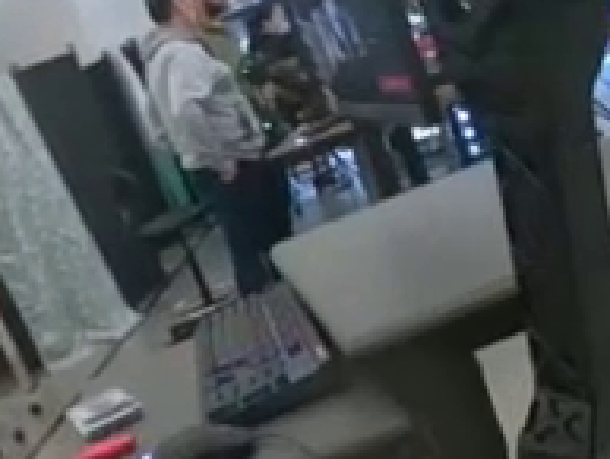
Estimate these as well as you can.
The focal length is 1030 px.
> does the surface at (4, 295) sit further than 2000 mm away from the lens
Yes.
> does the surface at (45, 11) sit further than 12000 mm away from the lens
No.
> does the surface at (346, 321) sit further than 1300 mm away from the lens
No.
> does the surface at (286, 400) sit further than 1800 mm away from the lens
No.
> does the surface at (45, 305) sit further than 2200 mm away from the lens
Yes.
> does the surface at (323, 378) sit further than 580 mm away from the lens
Yes.
